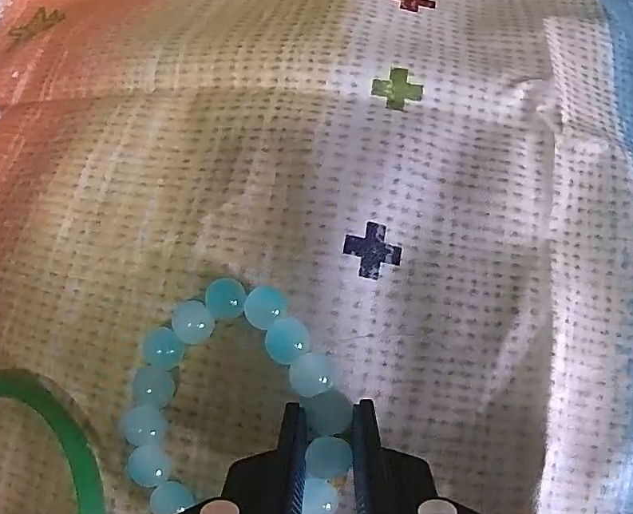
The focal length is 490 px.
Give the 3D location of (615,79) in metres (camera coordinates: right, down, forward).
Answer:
(0.115, -0.073, 0.158)

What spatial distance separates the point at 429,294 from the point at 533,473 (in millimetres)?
56

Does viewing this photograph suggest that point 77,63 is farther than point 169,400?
Yes

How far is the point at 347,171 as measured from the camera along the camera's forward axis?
147 millimetres

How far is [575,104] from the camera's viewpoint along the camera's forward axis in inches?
5.97

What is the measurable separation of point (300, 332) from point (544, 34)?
0.149 m

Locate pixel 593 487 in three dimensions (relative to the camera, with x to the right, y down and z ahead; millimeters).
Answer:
(74, 60, 105)

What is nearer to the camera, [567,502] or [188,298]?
[567,502]

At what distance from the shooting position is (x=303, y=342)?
0.127m

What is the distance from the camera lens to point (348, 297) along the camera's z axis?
132mm

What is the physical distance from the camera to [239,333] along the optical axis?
130 millimetres

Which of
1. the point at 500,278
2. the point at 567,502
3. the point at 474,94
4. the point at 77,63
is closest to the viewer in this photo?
the point at 567,502

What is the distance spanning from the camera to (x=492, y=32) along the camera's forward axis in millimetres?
168

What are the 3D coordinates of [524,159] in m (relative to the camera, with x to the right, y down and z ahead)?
(0.065, -0.032, 0.145)

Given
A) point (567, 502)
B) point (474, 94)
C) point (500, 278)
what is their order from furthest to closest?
point (474, 94) > point (500, 278) > point (567, 502)

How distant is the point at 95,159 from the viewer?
0.160 metres

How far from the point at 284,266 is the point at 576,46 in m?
0.144

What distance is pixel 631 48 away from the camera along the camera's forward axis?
0.167m

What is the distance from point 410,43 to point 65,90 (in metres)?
0.140

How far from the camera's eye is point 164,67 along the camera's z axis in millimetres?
176

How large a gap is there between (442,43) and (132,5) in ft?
0.476

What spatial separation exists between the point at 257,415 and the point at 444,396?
0.048 metres

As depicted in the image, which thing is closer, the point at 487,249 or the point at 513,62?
the point at 487,249
